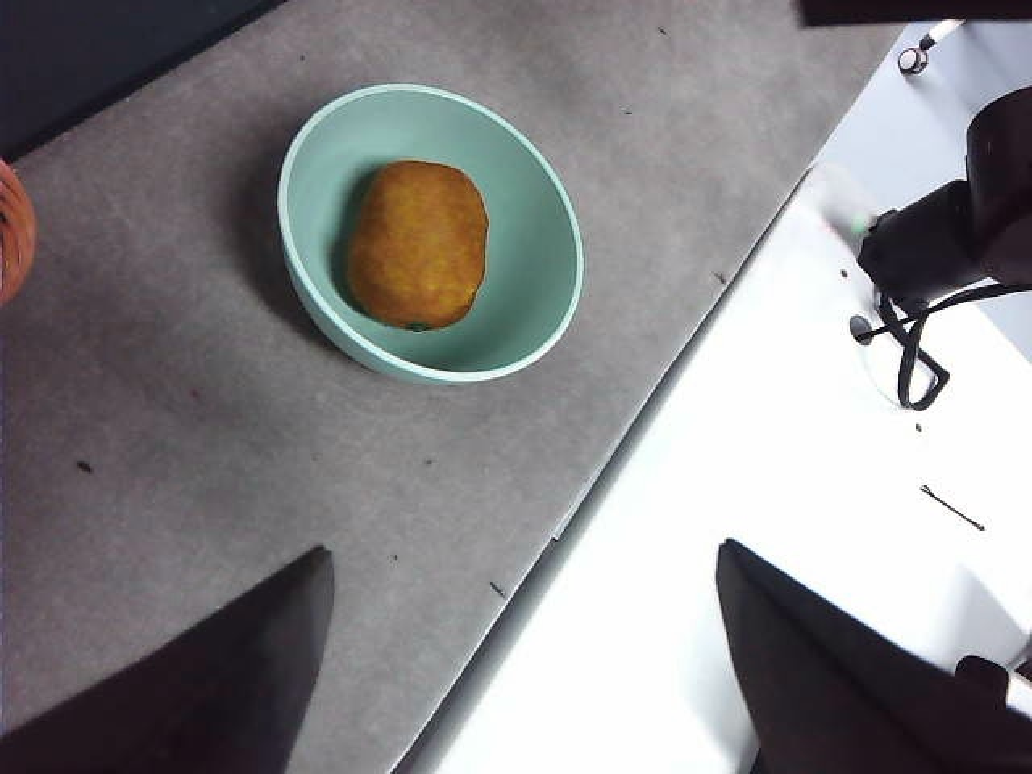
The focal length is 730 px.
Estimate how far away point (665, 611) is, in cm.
33.7
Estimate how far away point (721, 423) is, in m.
0.38
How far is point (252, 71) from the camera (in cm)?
31.6
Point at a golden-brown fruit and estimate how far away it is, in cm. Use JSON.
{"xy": [416, 249], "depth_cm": 27.9}
